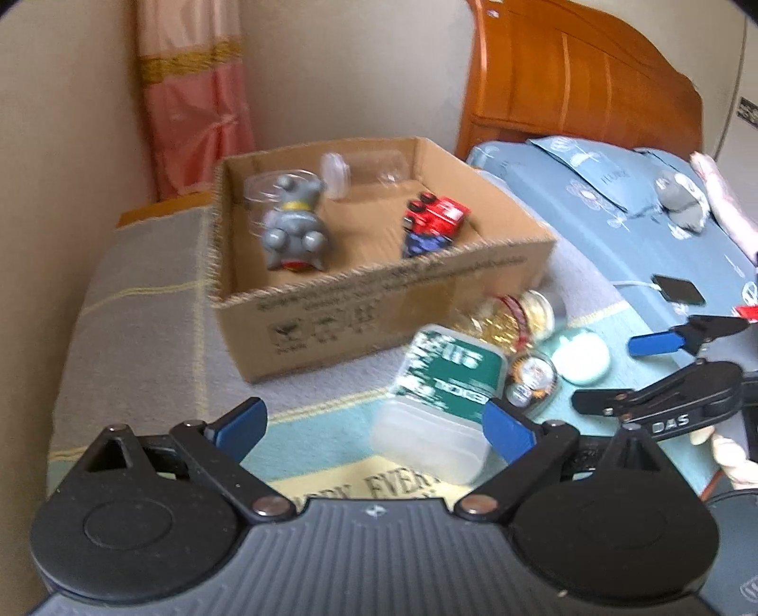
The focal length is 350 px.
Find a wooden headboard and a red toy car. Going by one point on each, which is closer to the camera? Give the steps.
Wooden headboard: pixel (554, 67), depth ≈ 84.7 cm
Red toy car: pixel (430, 214), depth ≈ 31.2 cm
Compare the depths: 31.2 < 84.7
Closer: red toy car
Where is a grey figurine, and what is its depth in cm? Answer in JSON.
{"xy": [296, 242], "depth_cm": 26.3}
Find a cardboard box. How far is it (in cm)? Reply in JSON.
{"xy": [283, 321], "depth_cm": 20.0}
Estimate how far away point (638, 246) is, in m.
0.64
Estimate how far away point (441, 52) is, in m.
0.89
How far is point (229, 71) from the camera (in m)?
0.55
